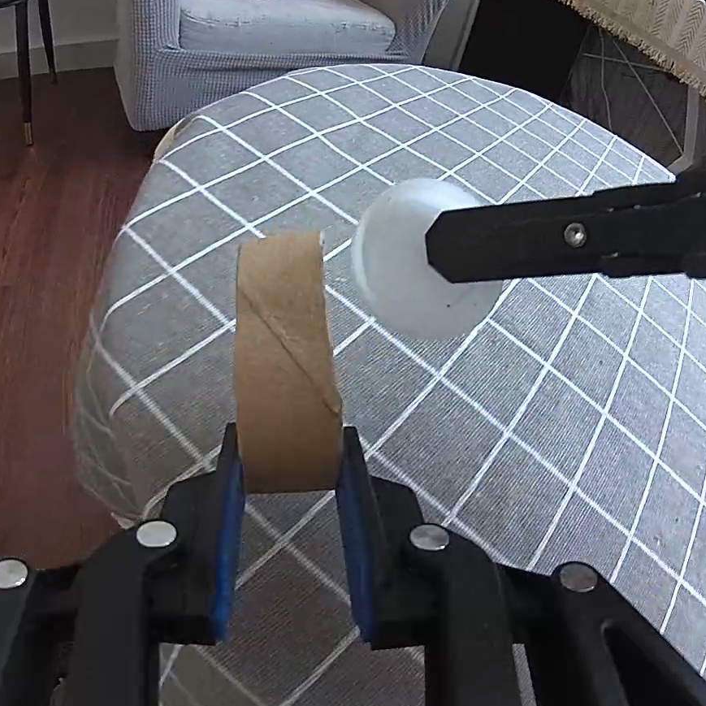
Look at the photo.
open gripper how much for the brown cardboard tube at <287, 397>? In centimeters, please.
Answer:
I'd put it at 2.2 cm.
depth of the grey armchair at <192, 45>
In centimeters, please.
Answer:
Depth: 86.4 cm.
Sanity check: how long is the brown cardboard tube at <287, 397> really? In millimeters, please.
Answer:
Around 62 mm, longest side.
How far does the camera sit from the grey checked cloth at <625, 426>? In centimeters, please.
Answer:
Depth: 16.7 cm.
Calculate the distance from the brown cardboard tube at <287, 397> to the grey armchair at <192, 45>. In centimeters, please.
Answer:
I'd say 95.1 cm.
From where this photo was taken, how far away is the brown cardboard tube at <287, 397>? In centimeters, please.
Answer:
I'd say 10.7 cm.
